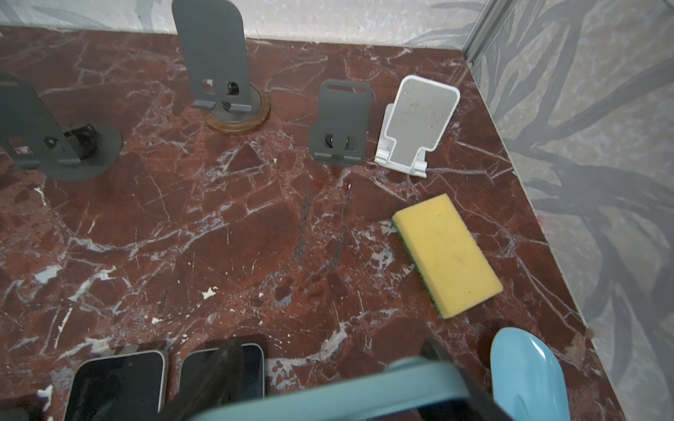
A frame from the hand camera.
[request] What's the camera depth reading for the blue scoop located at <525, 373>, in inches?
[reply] 9.1
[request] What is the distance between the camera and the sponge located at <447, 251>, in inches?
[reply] 10.4
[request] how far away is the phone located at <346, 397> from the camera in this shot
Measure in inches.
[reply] 2.2
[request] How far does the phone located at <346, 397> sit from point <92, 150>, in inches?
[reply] 15.4
